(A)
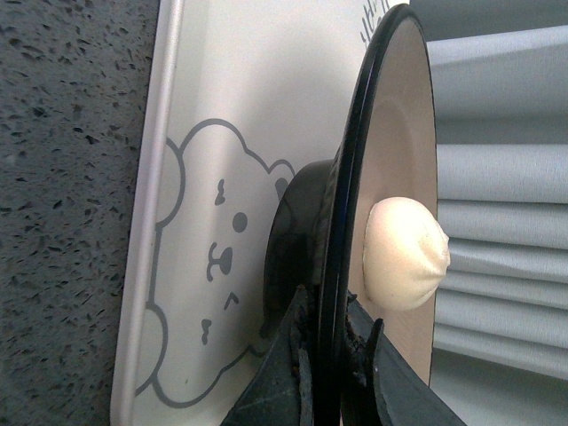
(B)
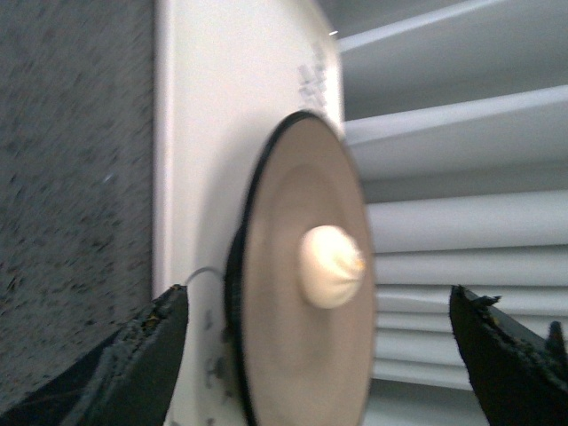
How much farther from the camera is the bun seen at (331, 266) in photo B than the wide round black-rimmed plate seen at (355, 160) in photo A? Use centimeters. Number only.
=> 15.6
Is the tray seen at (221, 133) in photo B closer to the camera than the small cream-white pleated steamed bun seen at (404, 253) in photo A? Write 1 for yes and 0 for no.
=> 0
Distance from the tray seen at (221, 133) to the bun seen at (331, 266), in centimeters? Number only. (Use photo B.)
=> 11.1
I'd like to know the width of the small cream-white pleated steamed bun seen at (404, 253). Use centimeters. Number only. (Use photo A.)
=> 3.9
